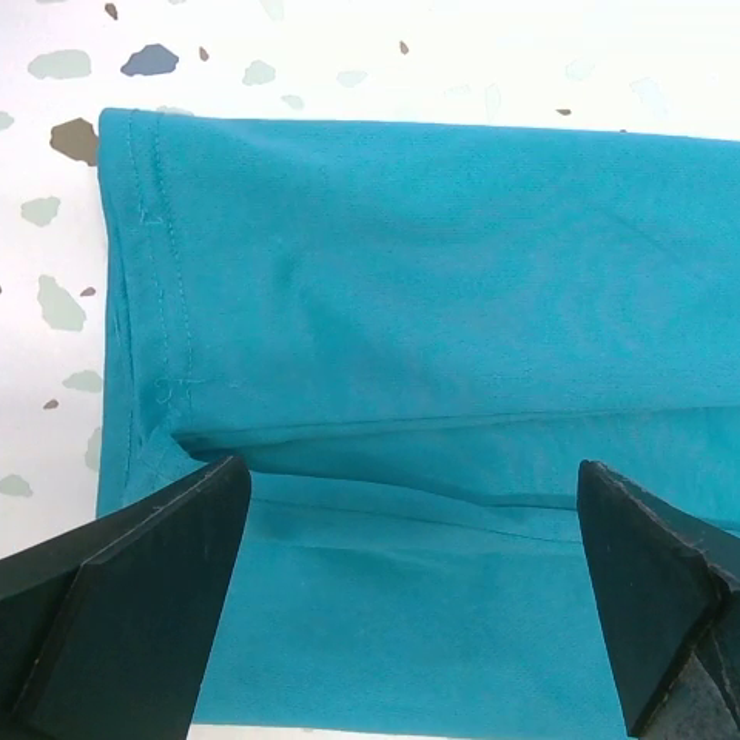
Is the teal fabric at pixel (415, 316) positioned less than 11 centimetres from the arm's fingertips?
yes
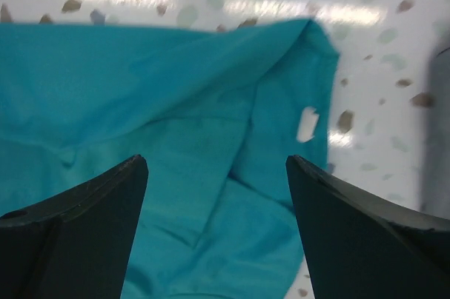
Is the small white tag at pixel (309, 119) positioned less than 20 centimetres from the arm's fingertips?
yes
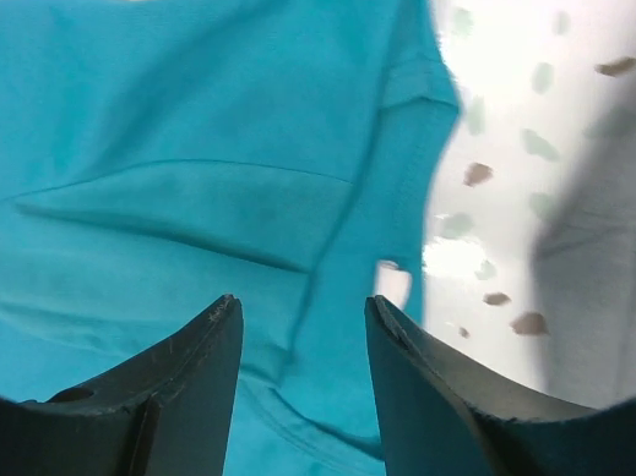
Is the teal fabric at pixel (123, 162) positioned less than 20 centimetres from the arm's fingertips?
yes
